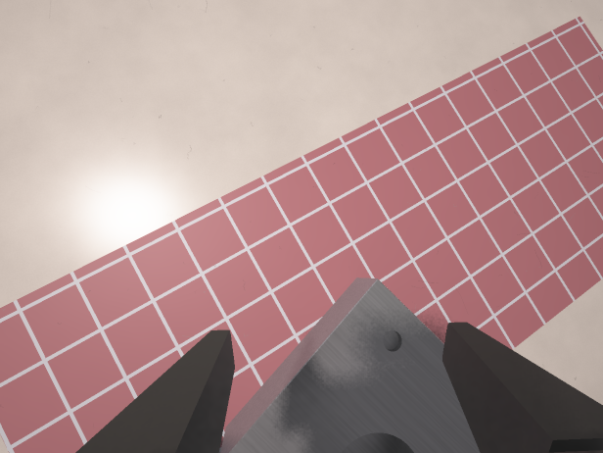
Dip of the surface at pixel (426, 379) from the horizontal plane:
0°
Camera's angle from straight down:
11°
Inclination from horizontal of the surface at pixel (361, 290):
89°
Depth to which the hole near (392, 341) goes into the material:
5 millimeters
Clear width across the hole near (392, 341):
12 millimeters
